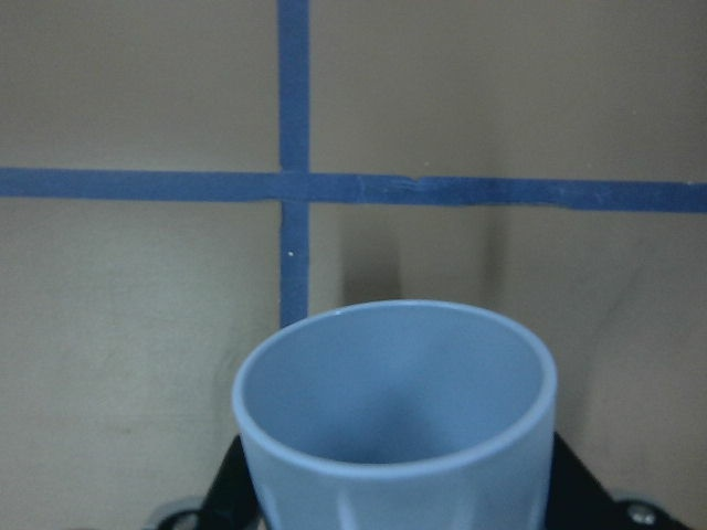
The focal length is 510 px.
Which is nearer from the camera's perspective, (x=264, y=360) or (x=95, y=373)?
(x=264, y=360)

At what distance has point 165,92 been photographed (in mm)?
174

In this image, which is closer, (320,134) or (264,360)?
(264,360)

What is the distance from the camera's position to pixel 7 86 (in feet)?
0.573

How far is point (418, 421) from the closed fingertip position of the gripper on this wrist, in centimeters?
1.2

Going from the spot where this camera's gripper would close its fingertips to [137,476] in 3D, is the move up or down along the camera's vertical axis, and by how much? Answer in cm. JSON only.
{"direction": "down", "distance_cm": 2.4}

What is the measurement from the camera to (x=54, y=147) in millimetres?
178

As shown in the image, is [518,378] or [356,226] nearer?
[518,378]

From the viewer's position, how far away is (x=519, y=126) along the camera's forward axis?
172mm

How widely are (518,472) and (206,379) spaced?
0.119 metres

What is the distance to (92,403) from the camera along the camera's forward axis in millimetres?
194

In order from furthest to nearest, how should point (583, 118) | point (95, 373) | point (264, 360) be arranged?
point (95, 373) > point (583, 118) > point (264, 360)

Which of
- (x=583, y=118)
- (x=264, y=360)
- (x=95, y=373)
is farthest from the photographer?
(x=95, y=373)

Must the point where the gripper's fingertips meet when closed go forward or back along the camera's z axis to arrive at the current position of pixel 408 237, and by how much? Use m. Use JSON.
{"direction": "forward", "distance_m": 0.019}

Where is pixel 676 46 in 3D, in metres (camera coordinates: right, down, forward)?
(0.105, -0.072, 0.167)

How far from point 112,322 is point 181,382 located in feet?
0.110

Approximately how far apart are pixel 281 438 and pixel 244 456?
1.6 cm

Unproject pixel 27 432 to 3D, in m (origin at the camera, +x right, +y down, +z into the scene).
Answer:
(-0.127, 0.064, 0.197)

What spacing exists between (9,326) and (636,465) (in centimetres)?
24.1

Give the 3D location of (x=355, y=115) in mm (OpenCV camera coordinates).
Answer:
(0, -51, 173)

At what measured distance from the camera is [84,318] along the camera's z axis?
0.189 metres

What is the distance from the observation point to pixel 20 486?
0.201m

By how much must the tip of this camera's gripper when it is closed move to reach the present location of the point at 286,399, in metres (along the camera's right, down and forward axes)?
(-0.032, -0.019, -0.009)

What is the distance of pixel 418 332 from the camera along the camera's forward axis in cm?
16.3

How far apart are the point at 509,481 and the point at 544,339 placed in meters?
0.079

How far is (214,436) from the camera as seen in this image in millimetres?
195

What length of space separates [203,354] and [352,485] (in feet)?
0.343
